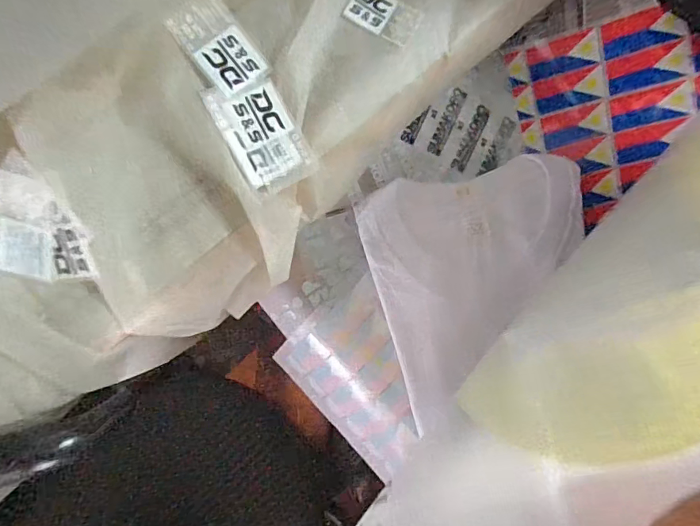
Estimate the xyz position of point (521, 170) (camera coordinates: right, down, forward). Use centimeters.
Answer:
(16.1, -8.6, 43.7)

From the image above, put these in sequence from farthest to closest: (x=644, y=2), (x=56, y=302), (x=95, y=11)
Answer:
(x=644, y=2), (x=56, y=302), (x=95, y=11)

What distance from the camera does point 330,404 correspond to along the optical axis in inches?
20.51

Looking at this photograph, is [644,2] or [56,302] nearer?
[56,302]

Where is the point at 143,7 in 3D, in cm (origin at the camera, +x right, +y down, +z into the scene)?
(-13.3, -16.3, 30.3)

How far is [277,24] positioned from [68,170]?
0.169m

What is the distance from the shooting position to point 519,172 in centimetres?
43.7

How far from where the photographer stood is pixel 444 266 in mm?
436

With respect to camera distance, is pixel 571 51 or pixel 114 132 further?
pixel 571 51

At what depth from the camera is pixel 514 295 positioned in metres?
0.437

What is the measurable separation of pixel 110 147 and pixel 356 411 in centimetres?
34.8

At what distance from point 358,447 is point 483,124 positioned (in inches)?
14.71

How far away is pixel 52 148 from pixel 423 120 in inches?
11.89

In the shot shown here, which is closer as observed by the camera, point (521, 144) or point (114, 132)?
point (114, 132)

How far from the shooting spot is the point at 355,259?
45.8 cm

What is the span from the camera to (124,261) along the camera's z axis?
0.309 metres

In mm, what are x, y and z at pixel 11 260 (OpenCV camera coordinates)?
(-227, -1, 310)

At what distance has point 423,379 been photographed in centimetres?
43.5

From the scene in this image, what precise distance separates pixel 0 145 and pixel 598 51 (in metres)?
0.479

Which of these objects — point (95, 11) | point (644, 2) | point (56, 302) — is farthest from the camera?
point (644, 2)

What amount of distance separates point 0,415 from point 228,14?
11.88 inches

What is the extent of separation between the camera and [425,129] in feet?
1.450

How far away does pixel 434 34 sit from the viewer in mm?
340
